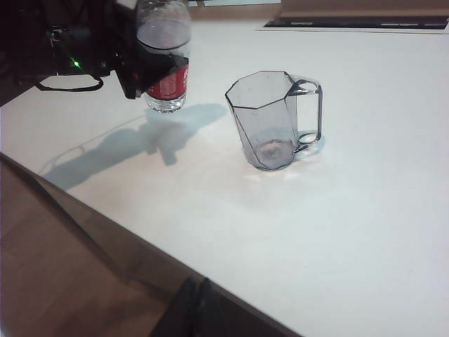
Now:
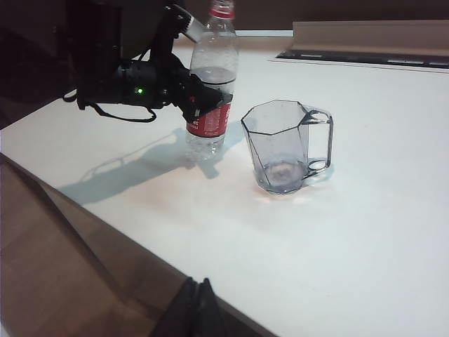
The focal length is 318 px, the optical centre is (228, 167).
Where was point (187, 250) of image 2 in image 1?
[176, 233]
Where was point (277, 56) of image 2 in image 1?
[265, 25]
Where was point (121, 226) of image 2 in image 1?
[108, 212]
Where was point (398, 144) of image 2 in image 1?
[392, 112]
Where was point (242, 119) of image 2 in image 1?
[226, 93]
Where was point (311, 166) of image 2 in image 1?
[301, 139]
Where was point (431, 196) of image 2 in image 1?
[426, 165]
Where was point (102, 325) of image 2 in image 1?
[105, 307]
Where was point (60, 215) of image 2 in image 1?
[53, 202]
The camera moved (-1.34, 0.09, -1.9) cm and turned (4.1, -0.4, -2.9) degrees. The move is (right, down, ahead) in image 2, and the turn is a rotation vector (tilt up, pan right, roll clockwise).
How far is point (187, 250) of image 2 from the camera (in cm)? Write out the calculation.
Same point in image 1: (176, 233)
Lens distortion: small
Corrected for the turn = (176, 233) rotated by (-4.1, 0.4, 2.9) degrees = (173, 254)
Shift in x = 173 − 187 = -14 px
Pixels from centre = 173 − 228 = -55 px
Depth = (focal length × move right − pixels from centre × move ahead) / shift = (318 × (-1.34) − (-55) × (-1.9)) / (-14) = (-426.12 − 104.5) / (-14) = -530.62 / (-14) = 37.9 cm
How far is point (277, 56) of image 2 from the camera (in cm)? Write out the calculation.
Same point in image 1: (265, 25)
Lens distortion: small
Corrected for the turn = (265, 25) rotated by (-4.1, 0.4, 2.9) degrees = (273, 53)
Shift in x = 273 − 277 = -4 px, too small to triangulate
Depth ≈ 80.6 cm
